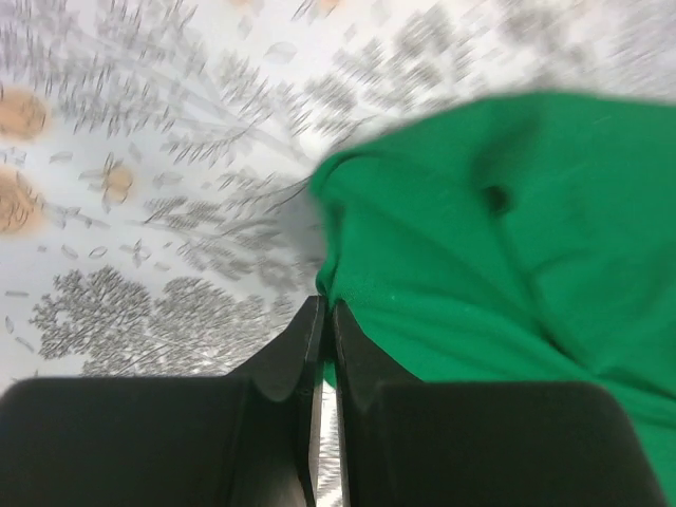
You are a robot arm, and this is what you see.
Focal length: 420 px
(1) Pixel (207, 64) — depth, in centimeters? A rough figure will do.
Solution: 18cm.
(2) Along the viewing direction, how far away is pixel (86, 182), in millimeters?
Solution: 184mm.
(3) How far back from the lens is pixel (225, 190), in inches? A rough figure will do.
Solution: 8in.
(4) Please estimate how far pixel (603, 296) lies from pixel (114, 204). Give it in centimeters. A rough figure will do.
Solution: 28cm.
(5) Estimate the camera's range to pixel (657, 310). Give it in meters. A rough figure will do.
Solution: 0.27m.
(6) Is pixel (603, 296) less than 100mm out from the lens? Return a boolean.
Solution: False
